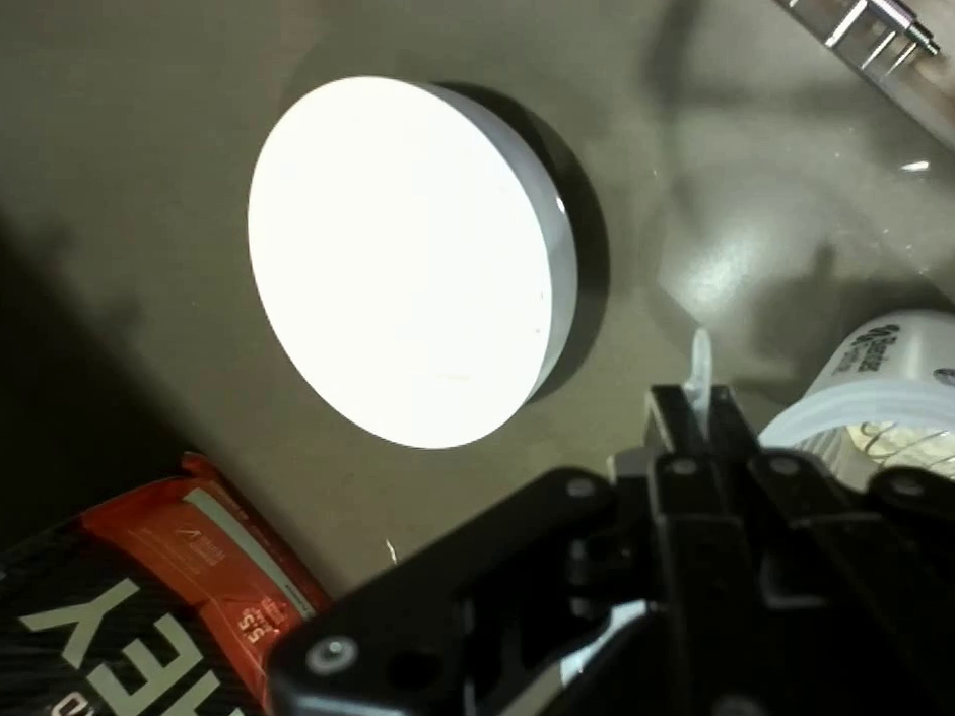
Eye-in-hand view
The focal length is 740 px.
estimated width of the white bowl (mm) ... 163
measured depth of the white bowl (mm) ... 324
